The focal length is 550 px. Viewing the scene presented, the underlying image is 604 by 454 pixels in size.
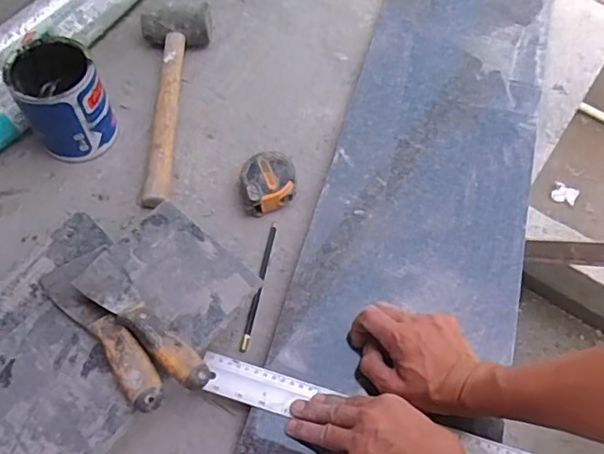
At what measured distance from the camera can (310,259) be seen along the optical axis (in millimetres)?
653

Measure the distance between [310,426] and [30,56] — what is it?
0.563m

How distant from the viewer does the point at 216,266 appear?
1.918ft

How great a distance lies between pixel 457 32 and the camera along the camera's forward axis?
860 millimetres

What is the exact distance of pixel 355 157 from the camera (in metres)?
0.729

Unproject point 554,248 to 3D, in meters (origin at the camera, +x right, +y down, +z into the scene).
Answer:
(0.569, 0.049, 1.237)

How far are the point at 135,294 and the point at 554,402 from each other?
0.398 metres

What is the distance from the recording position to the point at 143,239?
590 millimetres

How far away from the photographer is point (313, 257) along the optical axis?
65.4cm

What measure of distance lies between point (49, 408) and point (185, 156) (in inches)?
14.14

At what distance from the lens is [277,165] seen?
2.276 ft

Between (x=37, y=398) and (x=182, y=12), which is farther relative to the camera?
(x=182, y=12)

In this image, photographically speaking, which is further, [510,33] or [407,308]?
[510,33]

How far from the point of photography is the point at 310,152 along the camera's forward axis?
758 millimetres

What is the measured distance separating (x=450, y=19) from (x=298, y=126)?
317 millimetres

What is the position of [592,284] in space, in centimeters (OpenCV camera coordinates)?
(71.0, 14.1, 134.0)

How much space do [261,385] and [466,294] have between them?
260mm

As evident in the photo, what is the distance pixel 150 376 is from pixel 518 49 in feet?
2.330

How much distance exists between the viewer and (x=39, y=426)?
500 mm

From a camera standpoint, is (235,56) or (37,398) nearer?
(37,398)

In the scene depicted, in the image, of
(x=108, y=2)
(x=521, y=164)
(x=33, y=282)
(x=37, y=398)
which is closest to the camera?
(x=37, y=398)

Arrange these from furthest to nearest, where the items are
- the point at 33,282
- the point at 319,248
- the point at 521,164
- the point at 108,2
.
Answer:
the point at 108,2 → the point at 521,164 → the point at 319,248 → the point at 33,282

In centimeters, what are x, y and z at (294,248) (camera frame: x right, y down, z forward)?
(-0.9, 2.7, 68.6)
